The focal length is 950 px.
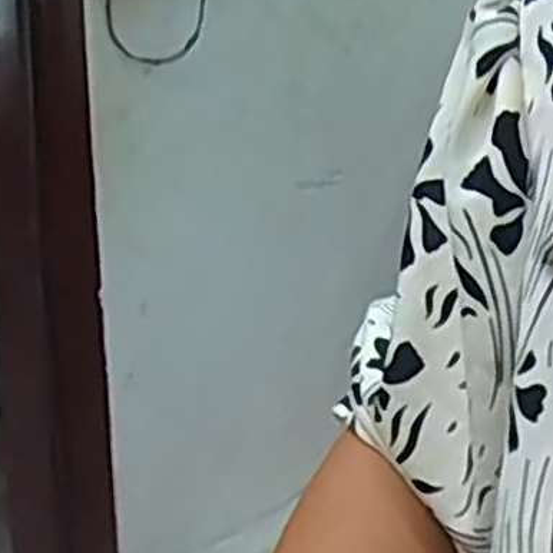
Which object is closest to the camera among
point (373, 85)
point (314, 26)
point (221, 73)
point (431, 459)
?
point (431, 459)

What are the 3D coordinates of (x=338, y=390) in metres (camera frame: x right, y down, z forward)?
(0.126, 0.229, 1.923)

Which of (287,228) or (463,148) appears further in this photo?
(287,228)

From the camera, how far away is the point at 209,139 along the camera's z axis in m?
1.593

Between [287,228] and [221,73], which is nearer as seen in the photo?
[221,73]

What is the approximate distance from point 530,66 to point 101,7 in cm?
124.4

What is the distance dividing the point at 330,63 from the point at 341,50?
4.1 cm

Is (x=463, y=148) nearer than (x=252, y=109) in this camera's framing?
Yes

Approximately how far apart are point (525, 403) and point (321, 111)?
5.418ft

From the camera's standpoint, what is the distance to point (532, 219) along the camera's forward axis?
0.808 feet

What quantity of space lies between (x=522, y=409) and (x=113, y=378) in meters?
1.411

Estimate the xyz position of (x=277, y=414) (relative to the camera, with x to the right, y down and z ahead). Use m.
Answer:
(0.002, 0.260, 1.814)

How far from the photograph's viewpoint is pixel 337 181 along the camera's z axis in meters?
1.878

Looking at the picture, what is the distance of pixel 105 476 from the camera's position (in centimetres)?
168.1

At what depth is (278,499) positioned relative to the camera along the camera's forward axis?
72.33 inches

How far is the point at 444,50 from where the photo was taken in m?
2.042

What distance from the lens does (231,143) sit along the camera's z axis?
1636mm

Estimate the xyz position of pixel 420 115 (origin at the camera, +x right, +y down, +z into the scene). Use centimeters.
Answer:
(31.4, -35.2, 205.0)

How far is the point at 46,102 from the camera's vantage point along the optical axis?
57.83 inches

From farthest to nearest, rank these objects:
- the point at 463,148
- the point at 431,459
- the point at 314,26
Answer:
the point at 314,26, the point at 431,459, the point at 463,148

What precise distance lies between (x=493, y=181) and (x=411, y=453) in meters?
0.089

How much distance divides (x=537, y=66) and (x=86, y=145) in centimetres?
130.9

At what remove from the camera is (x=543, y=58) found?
0.247m
